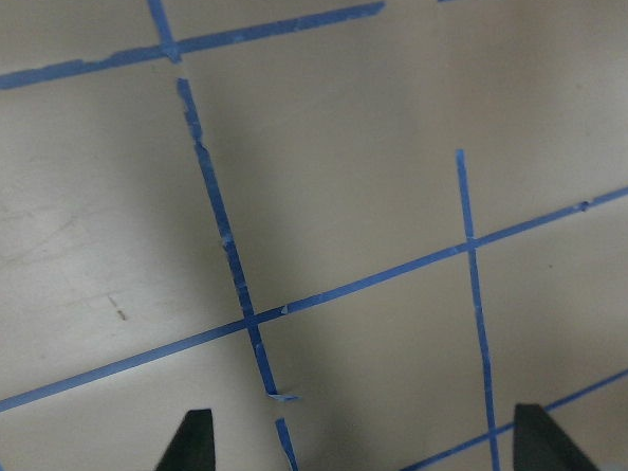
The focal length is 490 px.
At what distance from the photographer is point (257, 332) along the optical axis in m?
0.462

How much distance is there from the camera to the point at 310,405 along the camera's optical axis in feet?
1.643

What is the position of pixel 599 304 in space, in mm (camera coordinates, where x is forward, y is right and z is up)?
(595, 351, -85)

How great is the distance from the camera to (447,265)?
510 mm

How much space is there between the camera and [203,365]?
0.453 m

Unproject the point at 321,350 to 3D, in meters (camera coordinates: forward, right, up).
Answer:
(0.489, 0.008, -0.115)

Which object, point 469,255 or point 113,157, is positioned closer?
point 113,157

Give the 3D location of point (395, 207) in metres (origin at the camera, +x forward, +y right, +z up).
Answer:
(0.475, 0.080, 0.027)

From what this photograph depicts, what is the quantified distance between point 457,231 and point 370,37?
20.9cm

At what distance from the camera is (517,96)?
19.18 inches

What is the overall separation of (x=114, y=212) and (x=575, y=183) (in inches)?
18.59

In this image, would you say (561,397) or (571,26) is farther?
(561,397)

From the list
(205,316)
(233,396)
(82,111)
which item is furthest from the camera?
(233,396)

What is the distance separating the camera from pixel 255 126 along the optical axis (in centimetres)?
41.4

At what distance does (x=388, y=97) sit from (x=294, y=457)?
37.4 cm

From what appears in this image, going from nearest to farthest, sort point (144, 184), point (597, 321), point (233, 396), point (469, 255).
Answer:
point (144, 184) < point (233, 396) < point (469, 255) < point (597, 321)

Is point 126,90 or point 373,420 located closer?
point 126,90

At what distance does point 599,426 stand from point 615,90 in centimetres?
43.9

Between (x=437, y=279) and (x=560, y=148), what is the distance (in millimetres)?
194

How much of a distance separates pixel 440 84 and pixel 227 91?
0.198m

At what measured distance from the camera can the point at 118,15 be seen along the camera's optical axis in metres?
0.364

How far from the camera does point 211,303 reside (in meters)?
0.441

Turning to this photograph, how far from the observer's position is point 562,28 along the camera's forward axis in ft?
1.588
